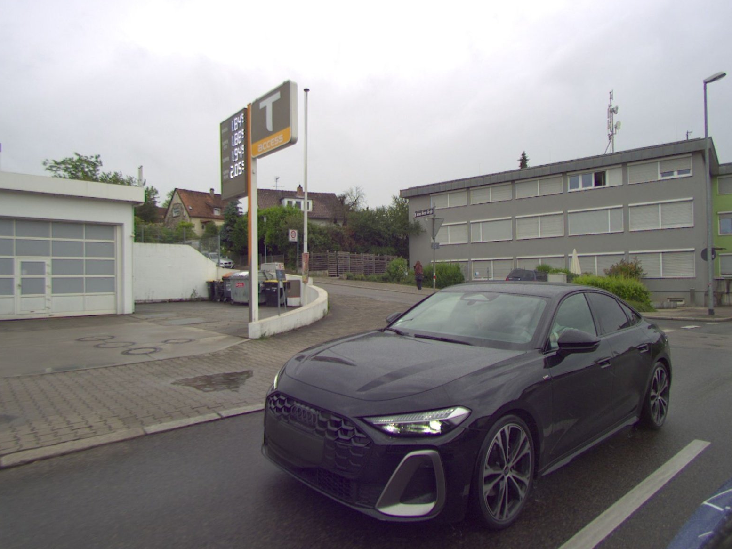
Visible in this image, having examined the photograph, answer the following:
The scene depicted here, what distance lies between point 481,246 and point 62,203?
106 ft

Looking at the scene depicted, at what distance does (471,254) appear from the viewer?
41.2m

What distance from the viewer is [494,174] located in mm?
39295

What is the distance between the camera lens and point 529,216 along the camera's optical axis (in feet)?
125

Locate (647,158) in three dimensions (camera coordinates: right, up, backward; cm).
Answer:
(1925, 765, -3294)

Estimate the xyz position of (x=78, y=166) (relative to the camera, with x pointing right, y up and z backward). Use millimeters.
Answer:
(-34487, 12500, -54376)

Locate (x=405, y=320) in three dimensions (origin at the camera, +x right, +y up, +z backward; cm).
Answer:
(37, -42, -450)

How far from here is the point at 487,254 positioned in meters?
40.3

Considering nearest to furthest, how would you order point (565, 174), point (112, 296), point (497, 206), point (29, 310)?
point (29, 310), point (112, 296), point (565, 174), point (497, 206)

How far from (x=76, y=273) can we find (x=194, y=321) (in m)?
5.70

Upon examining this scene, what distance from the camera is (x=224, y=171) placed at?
36.9 ft

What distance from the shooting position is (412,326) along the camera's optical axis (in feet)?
14.7

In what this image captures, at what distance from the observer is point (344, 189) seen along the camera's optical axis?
4567 centimetres

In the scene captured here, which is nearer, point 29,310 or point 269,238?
point 29,310

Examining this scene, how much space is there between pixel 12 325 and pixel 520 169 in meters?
35.7

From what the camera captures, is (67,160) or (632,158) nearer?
(632,158)

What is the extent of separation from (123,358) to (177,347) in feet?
3.69

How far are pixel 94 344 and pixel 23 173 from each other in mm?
8484

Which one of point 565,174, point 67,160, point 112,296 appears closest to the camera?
point 112,296

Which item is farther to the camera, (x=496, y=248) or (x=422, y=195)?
(x=422, y=195)

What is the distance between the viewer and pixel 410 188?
4449cm

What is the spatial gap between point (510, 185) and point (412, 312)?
1460 inches

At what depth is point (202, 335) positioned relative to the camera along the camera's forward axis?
1034 centimetres
